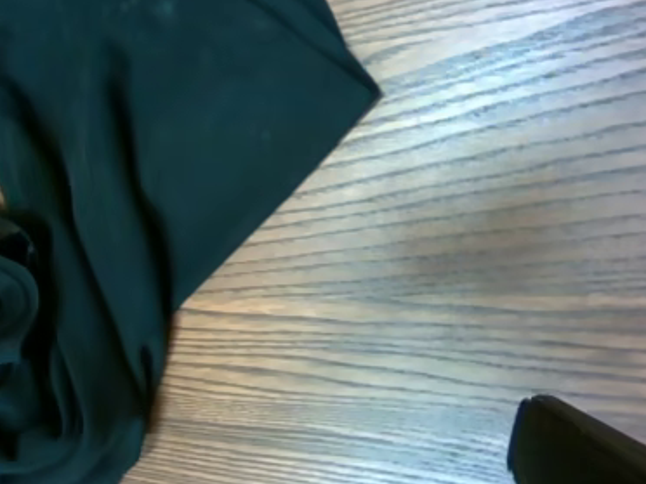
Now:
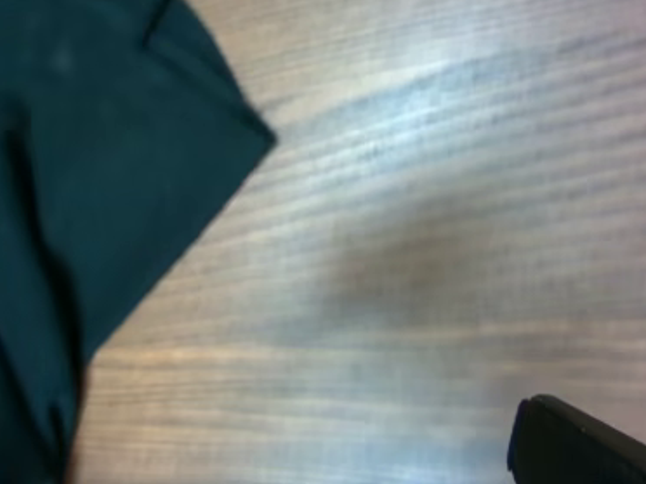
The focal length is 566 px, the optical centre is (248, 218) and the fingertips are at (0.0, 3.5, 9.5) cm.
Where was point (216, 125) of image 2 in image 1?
[318, 76]
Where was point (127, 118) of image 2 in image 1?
[227, 67]
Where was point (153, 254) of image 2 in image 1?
[247, 205]
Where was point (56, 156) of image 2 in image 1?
[155, 105]
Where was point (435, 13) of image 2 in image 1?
out of view
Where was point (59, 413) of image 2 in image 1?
[149, 355]
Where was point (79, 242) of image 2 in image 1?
[173, 190]
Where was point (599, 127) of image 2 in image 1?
out of view
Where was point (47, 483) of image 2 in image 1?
[137, 418]
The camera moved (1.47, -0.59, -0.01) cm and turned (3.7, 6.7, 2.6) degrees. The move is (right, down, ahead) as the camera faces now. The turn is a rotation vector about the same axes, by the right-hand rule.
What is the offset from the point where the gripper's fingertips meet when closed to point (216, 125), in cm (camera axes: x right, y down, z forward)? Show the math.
Match in image 1: (318, 76)
Lens distortion: small
With the camera's turn undone = (318, 76) rotated by (-3.7, -6.7, -2.6) degrees = (245, 114)
Parallax in x = 245 - 216 = 29 px
Pixels from centre = 245 - 248 = -3 px
Depth = (focal length * move right - pixels from centre * move ahead) / parallax = (566 * 1.47 - (-3) * (-0.01)) / 29 = (832.02 - 0.03) / 29 = 831.99 / 29 = 28.7 cm
Right of the camera = (x - centre x) * depth / focal length = (216 - 248) * 28.7 / 566 = -1.6 cm
Down from the camera = (y - centre y) * depth / focal length = (125 - 218) * 28.7 / 566 = -4.7 cm
Offset = (right, down, depth) - fingertips = (-1.6, -4.7, 28.7) - (0.0, 3.5, 9.5) = (-1.6, -8.2, 19.2) cm
If I closed now, would that point be between the fingertips? no
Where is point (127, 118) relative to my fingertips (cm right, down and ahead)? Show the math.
Match in image 1: (227, 67)
Lens distortion: small
With the camera's turn undone = (227, 67) rotated by (-3.7, -6.7, -2.6) degrees = (155, 107)
Parallax in x = 155 - 127 = 28 px
Pixels from centre = 155 - 248 = -93 px
Depth = (focal length * move right - pixels from centre * move ahead) / parallax = (566 * 1.47 - (-93) * (-0.01)) / 28 = (832.02 - 0.93) / 28 = 831.09 / 28 = 29.7 cm
Right of the camera = (x - centre x) * depth / focal length = (127 - 248) * 29.7 / 566 = -6.3 cm
Down from the camera = (y - centre y) * depth / focal length = (118 - 218) * 29.7 / 566 = -5.2 cm
Offset = (right, down, depth) - fingertips = (-6.3, -5.2, 29.7) - (0.0, 3.5, 9.5) = (-6.3, -8.7, 20.2) cm
If I closed now, would that point be between the fingertips? no
